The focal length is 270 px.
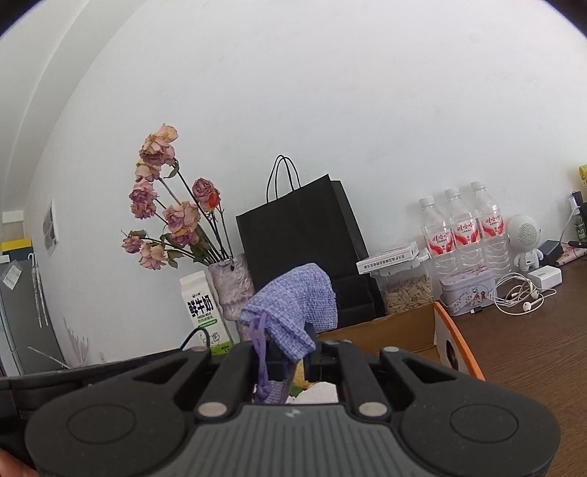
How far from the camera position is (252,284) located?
64.2 cm

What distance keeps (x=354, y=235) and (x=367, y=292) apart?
11.7cm

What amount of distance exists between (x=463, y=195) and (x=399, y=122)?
0.220 meters

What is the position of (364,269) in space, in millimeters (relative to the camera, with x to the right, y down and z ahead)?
(118, 7, 452)

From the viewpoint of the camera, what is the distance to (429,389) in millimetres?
60

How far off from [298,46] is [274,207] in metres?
0.490

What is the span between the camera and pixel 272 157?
67.0 centimetres

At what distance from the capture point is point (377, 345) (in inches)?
15.04

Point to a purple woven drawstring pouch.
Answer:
(297, 297)

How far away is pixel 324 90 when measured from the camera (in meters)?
0.585

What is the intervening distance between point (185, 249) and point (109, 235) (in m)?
0.637

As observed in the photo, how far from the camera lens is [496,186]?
0.467 m

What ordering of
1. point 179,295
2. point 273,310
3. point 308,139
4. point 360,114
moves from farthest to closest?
point 179,295 > point 308,139 > point 360,114 > point 273,310

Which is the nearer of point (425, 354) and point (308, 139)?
point (425, 354)

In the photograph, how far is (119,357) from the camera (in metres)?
1.184

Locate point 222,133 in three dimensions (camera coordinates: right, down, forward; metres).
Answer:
(-0.212, -0.388, 0.717)

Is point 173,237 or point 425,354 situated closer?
point 425,354

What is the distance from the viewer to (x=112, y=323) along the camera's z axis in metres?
1.141
